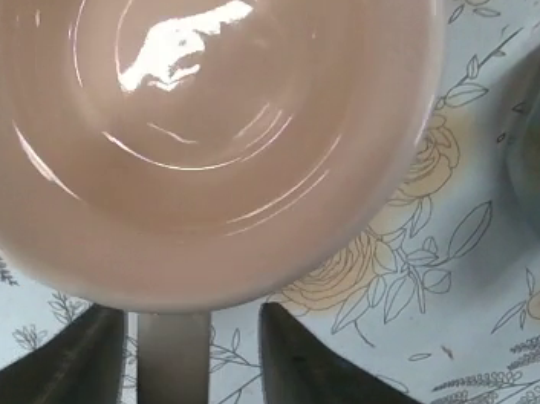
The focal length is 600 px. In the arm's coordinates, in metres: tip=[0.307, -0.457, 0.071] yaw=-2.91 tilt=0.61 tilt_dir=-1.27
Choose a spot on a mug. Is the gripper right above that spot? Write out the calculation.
Mug: at (162, 75)
Spot straight below the gripper: (190, 313)
Offset right in the image ≈ -0.007 m
Offset up in the image ≈ 0.057 m
Image right, in the arm's axes = (cos(yaw), sin(yaw)) = (cos(-2.91), sin(-2.91)) = (-0.973, -0.230)
Image up, in the arm's axes = (-sin(yaw), cos(yaw)) = (0.230, -0.973)
Move = offset right · image right + offset up · image up = -0.007 · (-0.973, -0.230) + 0.057 · (0.230, -0.973) = (0.020, -0.054) m
Goal = tip + move = (0.307, -0.457) + (0.020, -0.054) = (0.327, -0.511) m
Distance to move = √(0.020² + (-0.054)²) = 0.058 m
Lined up (within 0.02 m)? 0.058 ≥ 0.02, so no
